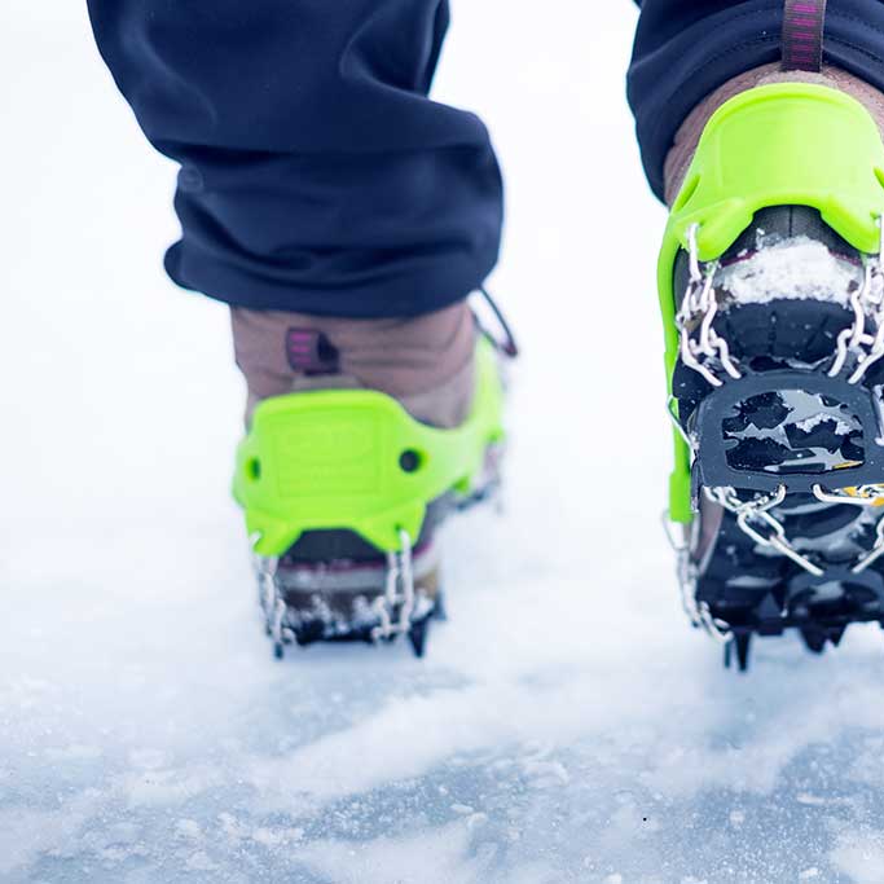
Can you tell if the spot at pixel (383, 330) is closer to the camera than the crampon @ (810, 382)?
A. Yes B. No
B
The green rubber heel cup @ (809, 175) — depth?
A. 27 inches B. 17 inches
A
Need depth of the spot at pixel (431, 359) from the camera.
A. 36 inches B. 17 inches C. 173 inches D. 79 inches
A
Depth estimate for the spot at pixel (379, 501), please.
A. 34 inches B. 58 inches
A
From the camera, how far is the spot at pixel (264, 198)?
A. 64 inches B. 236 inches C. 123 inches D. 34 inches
D
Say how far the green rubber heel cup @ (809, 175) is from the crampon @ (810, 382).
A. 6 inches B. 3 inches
B
